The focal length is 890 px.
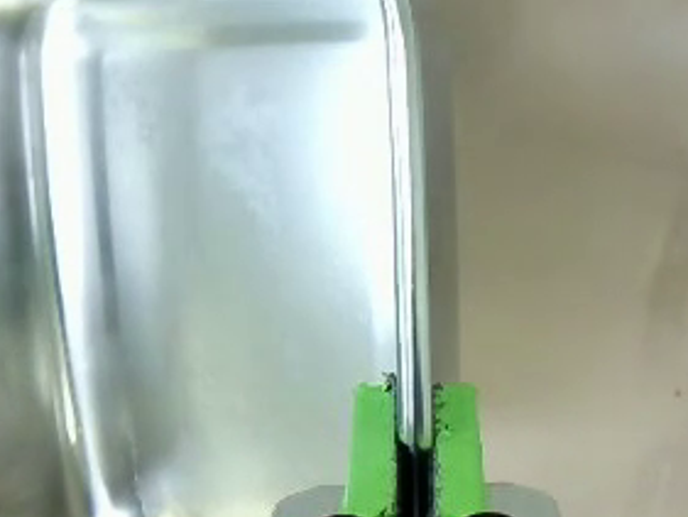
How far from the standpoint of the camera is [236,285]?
0.707ft

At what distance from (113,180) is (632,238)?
20.0 centimetres

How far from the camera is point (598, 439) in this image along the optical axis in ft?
1.147

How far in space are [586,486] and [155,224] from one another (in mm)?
227

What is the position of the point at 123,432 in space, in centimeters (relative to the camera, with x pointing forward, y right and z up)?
(23.6, -6.0, -4.8)

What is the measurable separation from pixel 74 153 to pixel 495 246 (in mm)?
180

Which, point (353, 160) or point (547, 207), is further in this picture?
point (547, 207)

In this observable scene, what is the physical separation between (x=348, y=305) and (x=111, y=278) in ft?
0.205

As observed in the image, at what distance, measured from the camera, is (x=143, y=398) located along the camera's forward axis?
0.761 ft

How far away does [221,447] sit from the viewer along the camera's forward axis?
231 mm

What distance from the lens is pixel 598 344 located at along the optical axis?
340 millimetres

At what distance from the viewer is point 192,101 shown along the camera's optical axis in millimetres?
207

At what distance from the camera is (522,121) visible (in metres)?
0.329

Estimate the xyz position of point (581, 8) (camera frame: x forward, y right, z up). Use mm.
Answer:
(312, 88, 91)

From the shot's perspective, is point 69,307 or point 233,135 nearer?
point 233,135

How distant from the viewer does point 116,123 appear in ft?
0.701

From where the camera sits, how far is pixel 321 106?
0.657 ft

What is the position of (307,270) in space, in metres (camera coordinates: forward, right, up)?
(0.211, -0.009, -0.003)

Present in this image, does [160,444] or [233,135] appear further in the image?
[160,444]

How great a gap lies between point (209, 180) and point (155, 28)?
3.9 cm

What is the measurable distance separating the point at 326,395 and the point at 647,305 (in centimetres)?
16.5

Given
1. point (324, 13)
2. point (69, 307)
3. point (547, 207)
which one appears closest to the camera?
point (324, 13)

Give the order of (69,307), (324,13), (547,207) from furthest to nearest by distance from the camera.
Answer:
(547,207)
(69,307)
(324,13)
